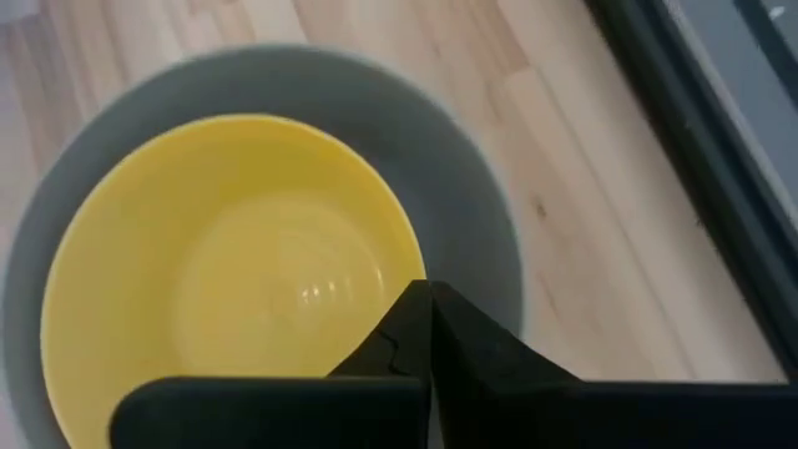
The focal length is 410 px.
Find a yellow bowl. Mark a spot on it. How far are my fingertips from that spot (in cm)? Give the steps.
Where the fingertips would meet: pixel (434, 296), depth ≈ 10.9 cm
Yellow bowl: pixel (237, 275), depth ≈ 14.2 cm
Forward = object depth − fingertip depth = 14.2 − 10.9 = 3.3 cm
Right of the fingertips ≈ -6.6 cm
Down from the fingertips ≈ -0.2 cm
Distance = √(forward² + right² + down²) = √(3.3² + (-6.6)² + (-0.2)²) = 7.4 cm
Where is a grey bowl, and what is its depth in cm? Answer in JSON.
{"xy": [485, 213], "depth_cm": 14.5}
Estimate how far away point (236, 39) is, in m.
0.194
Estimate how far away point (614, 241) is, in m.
0.179
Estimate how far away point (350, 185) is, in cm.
12.7
